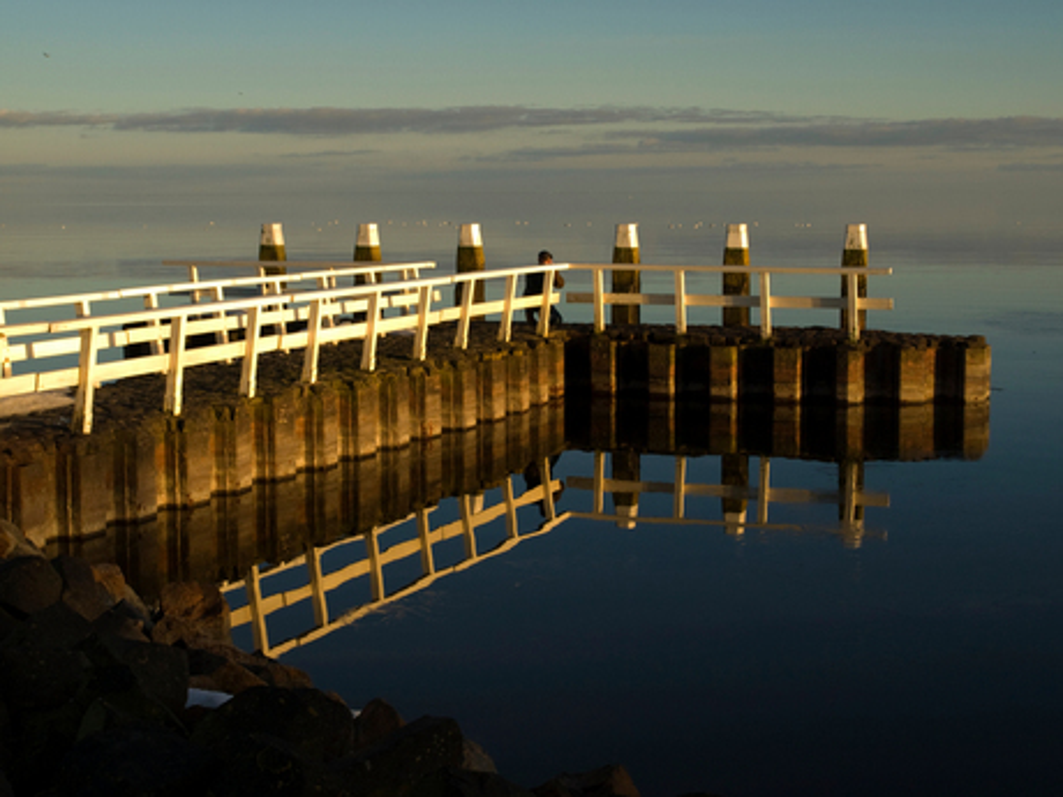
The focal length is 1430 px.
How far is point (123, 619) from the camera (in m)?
7.438
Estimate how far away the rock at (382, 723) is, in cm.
658.8
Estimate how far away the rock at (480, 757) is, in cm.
620.7
